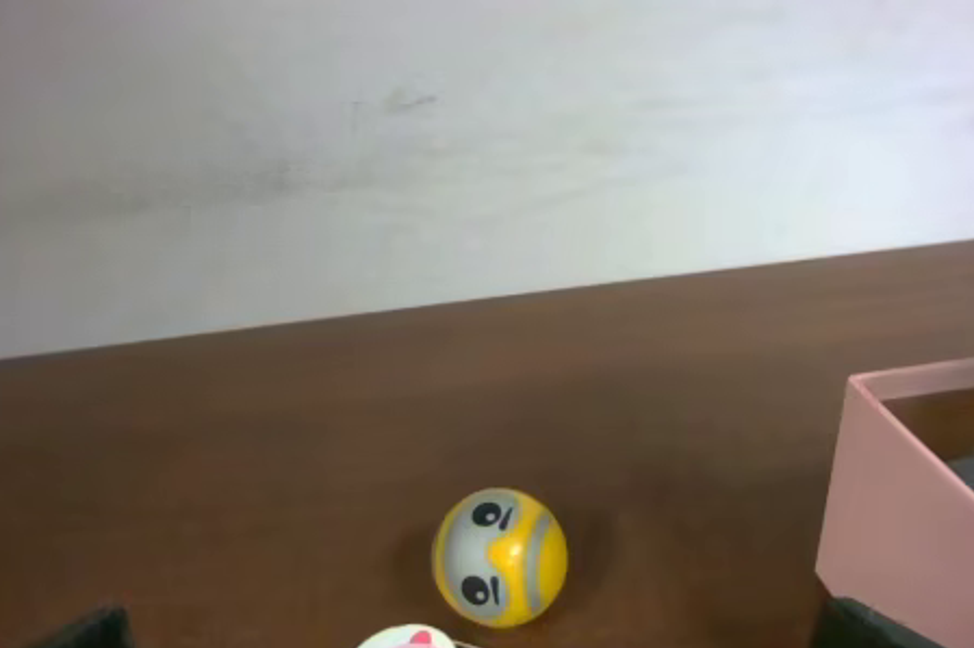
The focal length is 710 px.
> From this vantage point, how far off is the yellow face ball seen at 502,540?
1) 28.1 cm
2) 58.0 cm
1) 28.1 cm
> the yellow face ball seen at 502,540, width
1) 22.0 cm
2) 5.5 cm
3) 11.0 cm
2) 5.5 cm
